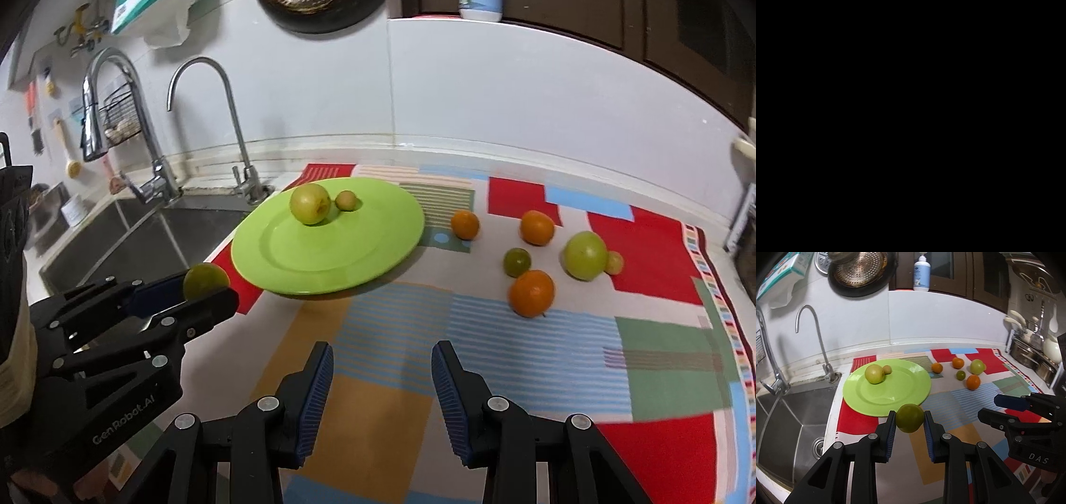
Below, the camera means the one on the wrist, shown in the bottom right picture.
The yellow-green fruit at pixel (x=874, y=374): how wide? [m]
0.048 m.

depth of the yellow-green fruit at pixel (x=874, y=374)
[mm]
278 mm.

